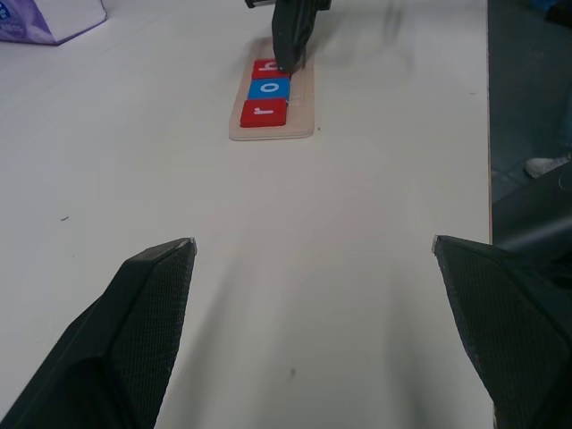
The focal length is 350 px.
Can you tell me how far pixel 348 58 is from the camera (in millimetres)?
307

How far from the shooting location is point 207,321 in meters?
0.155

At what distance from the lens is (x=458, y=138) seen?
22.7 centimetres

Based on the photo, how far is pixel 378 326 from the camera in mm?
147

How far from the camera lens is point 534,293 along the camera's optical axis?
0.065 metres

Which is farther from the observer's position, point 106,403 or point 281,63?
point 281,63

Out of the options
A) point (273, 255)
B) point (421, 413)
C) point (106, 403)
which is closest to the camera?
point (106, 403)

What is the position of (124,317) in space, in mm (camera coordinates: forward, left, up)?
(62, 30, -18)

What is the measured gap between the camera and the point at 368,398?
0.428 ft

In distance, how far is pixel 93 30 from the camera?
0.425 metres

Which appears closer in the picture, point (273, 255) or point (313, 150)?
point (273, 255)

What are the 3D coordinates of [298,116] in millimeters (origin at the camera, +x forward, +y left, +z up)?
(245, -4, 70)

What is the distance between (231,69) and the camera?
312 mm

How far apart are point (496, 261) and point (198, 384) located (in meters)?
0.116

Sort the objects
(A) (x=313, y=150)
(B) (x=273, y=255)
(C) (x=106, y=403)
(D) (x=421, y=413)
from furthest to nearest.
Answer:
(A) (x=313, y=150) > (B) (x=273, y=255) > (D) (x=421, y=413) > (C) (x=106, y=403)

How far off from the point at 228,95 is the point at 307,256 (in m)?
0.174

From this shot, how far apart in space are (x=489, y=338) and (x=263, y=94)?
0.230 metres

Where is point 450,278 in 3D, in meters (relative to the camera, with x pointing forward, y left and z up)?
(0.094, -0.042, -0.016)

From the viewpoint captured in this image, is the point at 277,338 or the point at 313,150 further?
the point at 313,150

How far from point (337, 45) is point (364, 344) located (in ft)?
0.914

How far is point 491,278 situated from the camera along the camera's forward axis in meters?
0.076

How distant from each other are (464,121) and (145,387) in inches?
9.65

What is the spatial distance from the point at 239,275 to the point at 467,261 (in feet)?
0.357
